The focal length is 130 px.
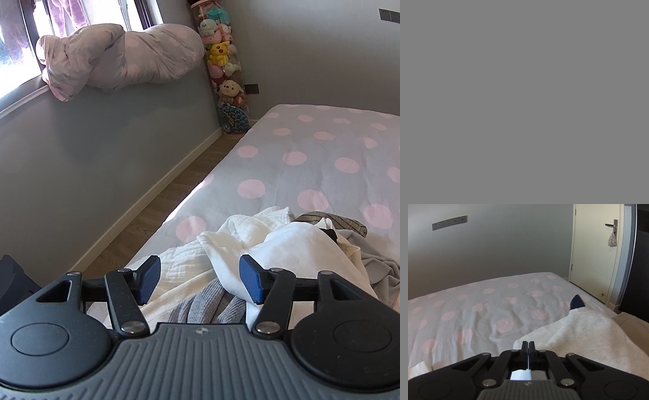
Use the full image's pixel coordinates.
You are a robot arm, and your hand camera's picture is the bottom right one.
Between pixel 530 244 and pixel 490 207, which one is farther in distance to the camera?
pixel 530 244

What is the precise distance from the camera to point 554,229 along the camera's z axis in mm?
1621

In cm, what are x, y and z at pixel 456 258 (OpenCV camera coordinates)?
(-81.4, -51.6, 131.9)

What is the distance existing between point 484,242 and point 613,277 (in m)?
1.562

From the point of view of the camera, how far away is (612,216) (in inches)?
42.26

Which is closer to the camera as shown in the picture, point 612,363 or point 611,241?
point 612,363

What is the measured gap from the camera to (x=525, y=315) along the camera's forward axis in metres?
0.525

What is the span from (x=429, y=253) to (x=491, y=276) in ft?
2.795

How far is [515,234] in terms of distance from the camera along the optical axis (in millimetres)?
1474

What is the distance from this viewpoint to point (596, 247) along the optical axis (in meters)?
1.452

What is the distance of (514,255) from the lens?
158.9 centimetres

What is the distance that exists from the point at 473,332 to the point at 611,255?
1593 millimetres

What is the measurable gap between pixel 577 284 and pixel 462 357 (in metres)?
2.011

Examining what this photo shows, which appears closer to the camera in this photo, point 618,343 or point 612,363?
point 612,363

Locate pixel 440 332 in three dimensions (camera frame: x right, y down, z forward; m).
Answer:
(-0.341, 0.112, 0.426)

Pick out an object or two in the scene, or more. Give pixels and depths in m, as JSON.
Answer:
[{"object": "pale sweatshirt", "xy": [593, 335], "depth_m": 0.239}]

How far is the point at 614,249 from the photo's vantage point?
121.7 centimetres

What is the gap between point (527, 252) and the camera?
163.9 centimetres
